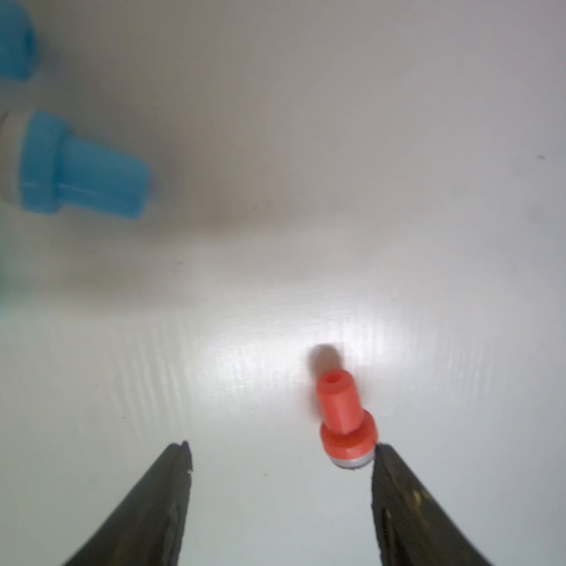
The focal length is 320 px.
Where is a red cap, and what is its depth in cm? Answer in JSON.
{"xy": [349, 435], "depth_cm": 14.2}
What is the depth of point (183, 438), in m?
0.15
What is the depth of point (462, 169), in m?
0.12
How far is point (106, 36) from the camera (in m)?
0.09
